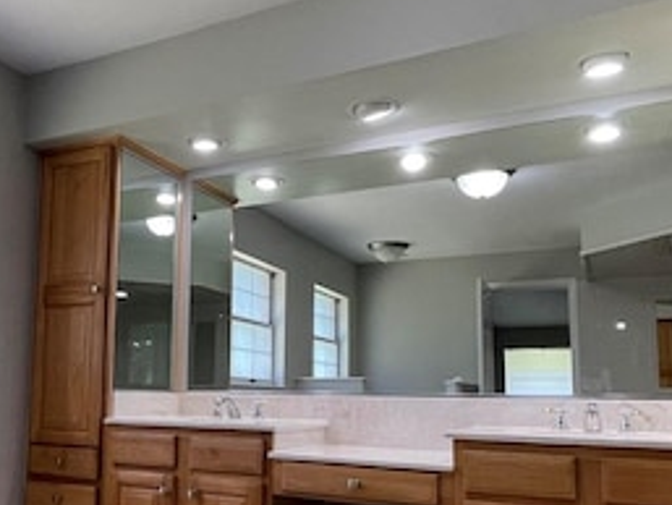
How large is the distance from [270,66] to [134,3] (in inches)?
23.0

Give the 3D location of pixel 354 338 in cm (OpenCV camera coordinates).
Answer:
(6, 40, 320)

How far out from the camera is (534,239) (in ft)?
10.2

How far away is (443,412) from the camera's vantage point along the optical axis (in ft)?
9.91

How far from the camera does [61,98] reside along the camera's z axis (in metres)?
3.18

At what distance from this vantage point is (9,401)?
297cm

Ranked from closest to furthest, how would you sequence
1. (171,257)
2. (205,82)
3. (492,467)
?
1. (492,467)
2. (205,82)
3. (171,257)

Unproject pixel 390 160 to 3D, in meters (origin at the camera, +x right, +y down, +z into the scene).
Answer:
(0.21, -0.39, 3.30)

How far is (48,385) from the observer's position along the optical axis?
3.04 meters

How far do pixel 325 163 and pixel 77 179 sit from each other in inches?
46.4

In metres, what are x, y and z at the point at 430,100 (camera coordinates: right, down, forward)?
(0.34, -0.58, 2.95)

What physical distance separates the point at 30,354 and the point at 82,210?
728 millimetres

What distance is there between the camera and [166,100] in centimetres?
293

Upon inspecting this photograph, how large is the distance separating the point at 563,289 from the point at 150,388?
6.35 ft

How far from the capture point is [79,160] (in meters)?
3.24

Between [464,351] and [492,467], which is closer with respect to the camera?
[492,467]

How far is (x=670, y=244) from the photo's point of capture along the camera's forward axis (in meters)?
2.87

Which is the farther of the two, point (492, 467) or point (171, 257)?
point (171, 257)

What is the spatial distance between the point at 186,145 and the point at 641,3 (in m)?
1.89

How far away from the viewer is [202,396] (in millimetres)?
3417

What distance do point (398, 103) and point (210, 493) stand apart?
1.72 meters

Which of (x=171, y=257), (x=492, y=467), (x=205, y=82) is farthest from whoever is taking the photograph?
(x=171, y=257)

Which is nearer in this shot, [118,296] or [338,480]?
[338,480]
